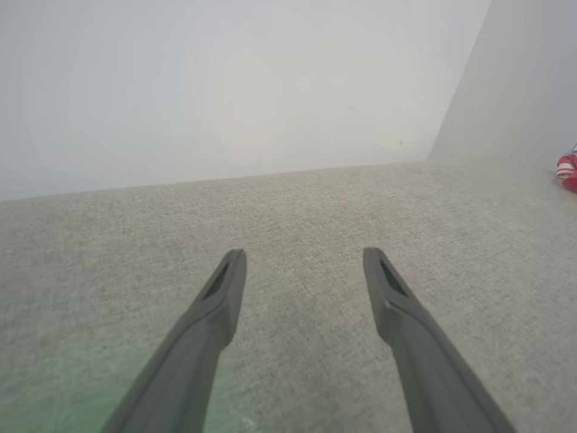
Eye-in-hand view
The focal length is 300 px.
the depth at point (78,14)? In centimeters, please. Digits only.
26.6

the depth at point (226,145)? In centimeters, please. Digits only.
40.0

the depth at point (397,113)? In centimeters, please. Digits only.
50.4

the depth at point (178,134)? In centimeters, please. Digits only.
36.6

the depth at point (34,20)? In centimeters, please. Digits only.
25.5

